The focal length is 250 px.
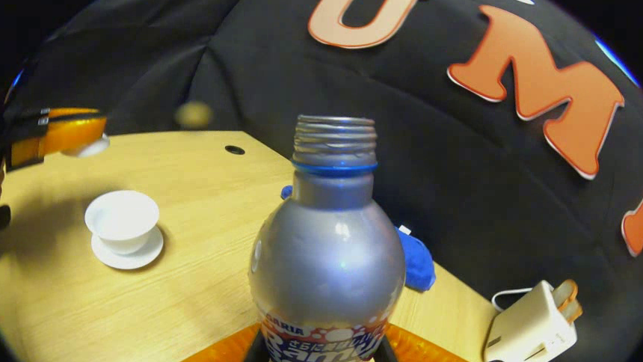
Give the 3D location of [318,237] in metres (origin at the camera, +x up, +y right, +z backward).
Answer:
(-0.019, -0.001, -0.070)

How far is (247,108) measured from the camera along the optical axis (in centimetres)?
58.6

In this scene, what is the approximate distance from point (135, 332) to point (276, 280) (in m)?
0.164

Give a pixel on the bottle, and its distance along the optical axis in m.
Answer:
[327, 267], 0.066 m

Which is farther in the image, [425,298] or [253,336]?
[425,298]

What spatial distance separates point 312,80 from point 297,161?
45.3 cm

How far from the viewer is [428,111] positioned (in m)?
0.346

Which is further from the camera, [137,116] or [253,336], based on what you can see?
[137,116]

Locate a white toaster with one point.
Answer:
(532, 327)

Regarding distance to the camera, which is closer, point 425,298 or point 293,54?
point 425,298

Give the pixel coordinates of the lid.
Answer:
[90,147]

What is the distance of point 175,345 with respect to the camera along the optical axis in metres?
0.114

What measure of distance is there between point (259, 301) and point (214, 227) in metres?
0.212

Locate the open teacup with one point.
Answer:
(122, 217)

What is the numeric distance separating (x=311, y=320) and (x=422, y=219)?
0.373 m

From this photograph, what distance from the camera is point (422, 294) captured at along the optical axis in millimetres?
288

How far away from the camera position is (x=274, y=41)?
0.487 m

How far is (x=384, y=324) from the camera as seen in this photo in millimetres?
79

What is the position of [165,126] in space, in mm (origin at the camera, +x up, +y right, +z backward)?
(207, -452, -586)

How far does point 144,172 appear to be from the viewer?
0.301 meters

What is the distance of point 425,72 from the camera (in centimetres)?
33.1
